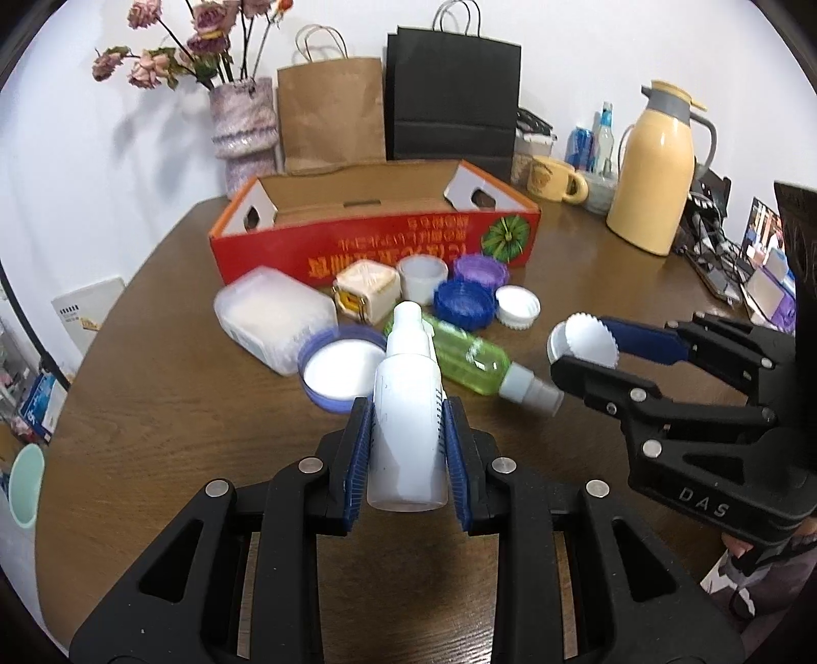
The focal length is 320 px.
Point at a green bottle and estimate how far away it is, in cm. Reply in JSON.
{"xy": [469, 360], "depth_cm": 20.1}
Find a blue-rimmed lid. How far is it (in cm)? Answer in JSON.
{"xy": [338, 362], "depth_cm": 22.0}
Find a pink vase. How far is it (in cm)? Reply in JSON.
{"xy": [245, 123], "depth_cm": 40.7}
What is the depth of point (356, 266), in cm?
26.3
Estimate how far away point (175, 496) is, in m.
0.132
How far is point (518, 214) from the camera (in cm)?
28.7
